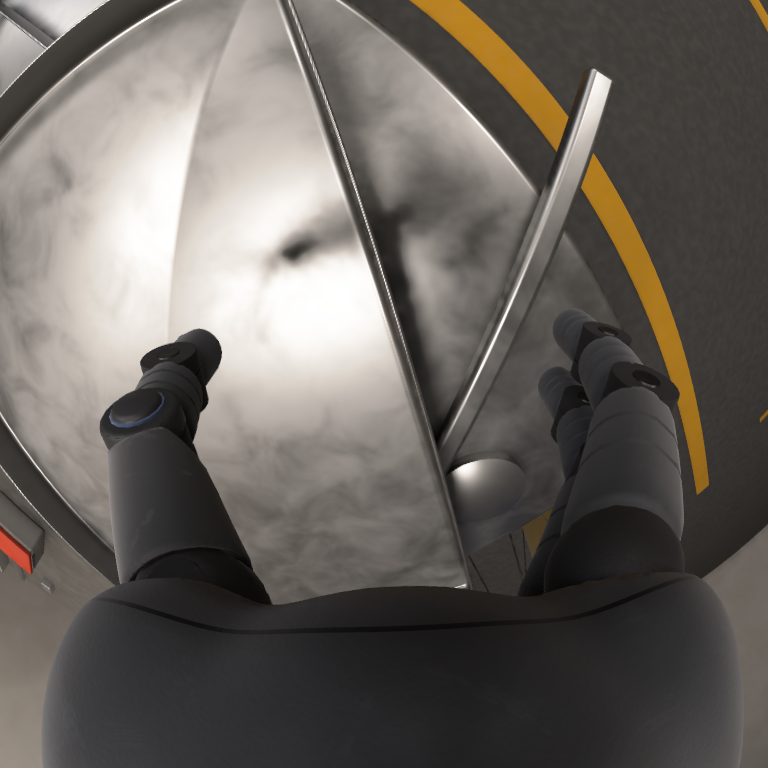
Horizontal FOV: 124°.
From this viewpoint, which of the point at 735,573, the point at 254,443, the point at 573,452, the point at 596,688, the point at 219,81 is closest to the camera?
the point at 596,688

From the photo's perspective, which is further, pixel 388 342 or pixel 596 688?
pixel 388 342

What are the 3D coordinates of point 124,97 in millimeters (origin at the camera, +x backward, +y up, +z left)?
(-141, 198, 179)

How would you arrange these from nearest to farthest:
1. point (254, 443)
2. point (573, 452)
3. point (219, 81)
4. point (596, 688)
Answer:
point (596, 688) → point (573, 452) → point (219, 81) → point (254, 443)

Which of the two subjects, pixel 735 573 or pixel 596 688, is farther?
pixel 735 573

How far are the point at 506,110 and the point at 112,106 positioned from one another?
107.1 centimetres

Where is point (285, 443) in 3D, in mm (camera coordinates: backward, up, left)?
(-289, -50, 83)

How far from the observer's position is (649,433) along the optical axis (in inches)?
2.34

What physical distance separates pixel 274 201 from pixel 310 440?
187 mm

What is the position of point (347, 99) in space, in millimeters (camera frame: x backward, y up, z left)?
(-187, 193, 25)

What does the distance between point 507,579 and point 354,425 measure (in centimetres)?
235.5

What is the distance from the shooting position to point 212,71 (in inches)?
5.80

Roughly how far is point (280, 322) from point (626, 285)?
1.322 metres

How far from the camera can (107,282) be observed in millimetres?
204

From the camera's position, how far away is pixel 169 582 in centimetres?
3.7

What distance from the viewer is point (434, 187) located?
0.220m

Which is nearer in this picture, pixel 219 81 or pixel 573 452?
pixel 573 452

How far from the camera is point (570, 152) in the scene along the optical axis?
0.186 m

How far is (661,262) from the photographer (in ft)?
3.337

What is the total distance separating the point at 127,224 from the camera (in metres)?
0.188

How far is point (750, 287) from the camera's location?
1019 mm

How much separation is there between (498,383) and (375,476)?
13.8 centimetres

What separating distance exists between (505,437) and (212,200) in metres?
0.319
